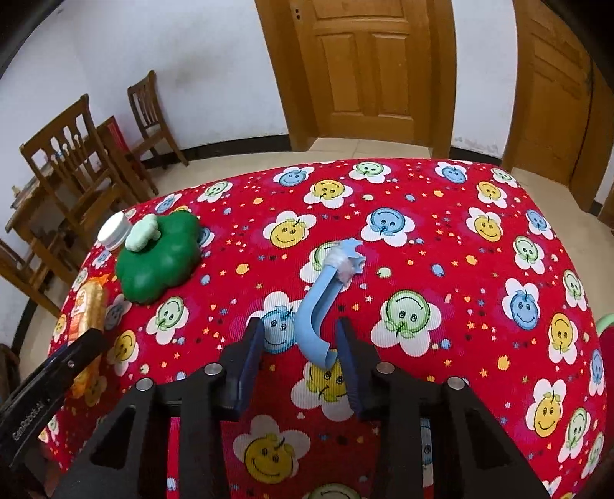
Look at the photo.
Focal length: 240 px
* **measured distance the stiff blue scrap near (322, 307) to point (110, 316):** 19.3 centimetres.
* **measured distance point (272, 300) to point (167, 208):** 19.5 centimetres.
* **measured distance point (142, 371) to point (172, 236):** 10.8 centimetres.
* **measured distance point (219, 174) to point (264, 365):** 160.6 centimetres.
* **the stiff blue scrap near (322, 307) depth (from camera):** 12.9 centimetres.
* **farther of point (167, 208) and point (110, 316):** Point (167, 208).
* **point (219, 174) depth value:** 147.8 centimetres.
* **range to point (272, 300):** 14.2 centimetres.
